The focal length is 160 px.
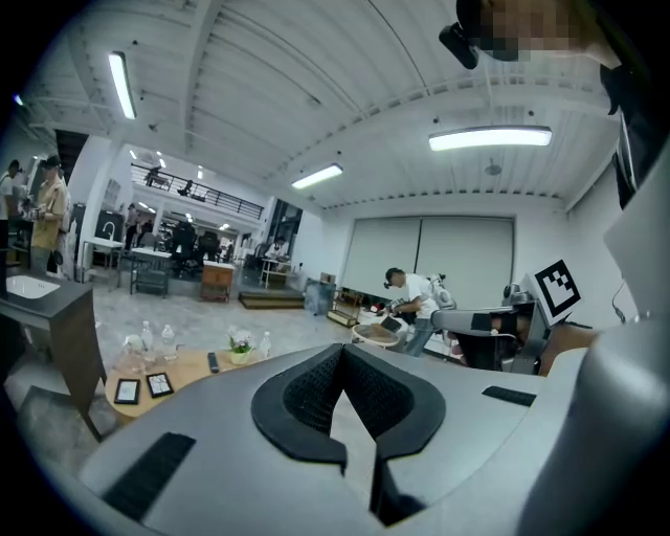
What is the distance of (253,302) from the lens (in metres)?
3.146

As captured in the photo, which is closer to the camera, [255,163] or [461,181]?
[461,181]

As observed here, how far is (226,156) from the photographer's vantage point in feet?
7.792

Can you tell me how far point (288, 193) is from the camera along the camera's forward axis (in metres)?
3.795

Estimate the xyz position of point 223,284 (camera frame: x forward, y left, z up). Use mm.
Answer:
(2738, 2367, -330)

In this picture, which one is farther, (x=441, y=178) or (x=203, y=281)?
(x=203, y=281)

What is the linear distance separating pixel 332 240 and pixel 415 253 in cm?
222.7

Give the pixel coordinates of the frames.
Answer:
(126, 391)

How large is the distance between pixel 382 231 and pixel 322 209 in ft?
6.895

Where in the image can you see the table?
(199, 370)

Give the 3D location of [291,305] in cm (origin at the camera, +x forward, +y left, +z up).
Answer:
(373.9, 124.0, -92.0)

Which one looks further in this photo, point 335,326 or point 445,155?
point 335,326

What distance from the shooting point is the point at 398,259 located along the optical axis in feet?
10.851

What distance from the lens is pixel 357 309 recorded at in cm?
343.8

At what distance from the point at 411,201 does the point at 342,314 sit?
2.867 metres

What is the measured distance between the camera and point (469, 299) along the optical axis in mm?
2315

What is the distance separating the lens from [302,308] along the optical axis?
12.833 feet

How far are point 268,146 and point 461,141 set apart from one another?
8.879 ft

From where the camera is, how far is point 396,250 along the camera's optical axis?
3359 millimetres
